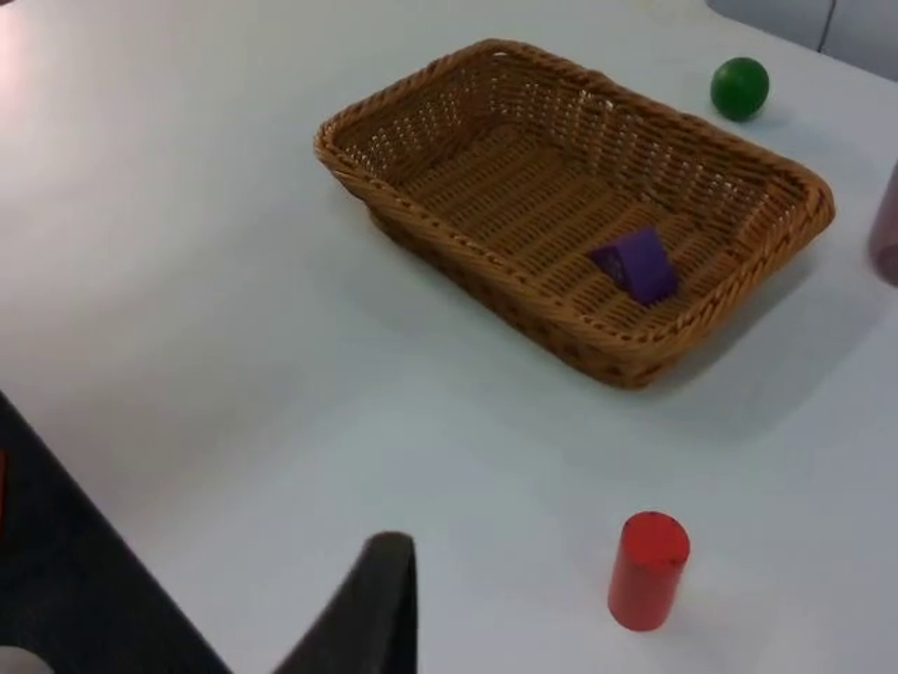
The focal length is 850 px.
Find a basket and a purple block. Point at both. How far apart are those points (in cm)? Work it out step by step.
Basket: pixel (503, 162), depth: about 64.1 cm
Purple block: pixel (634, 260), depth: about 52.6 cm
Offset across the image: about 11.4 cm
Depth offset = 64.1 - 52.6 = 11.5 cm
Straight-line distance = sqrt(offset across the image^2 + depth offset^2) = sqrt(11.4^2 + 11.5^2) = 16.2 cm
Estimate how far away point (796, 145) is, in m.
0.654
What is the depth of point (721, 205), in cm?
56.4
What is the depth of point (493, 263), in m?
0.486
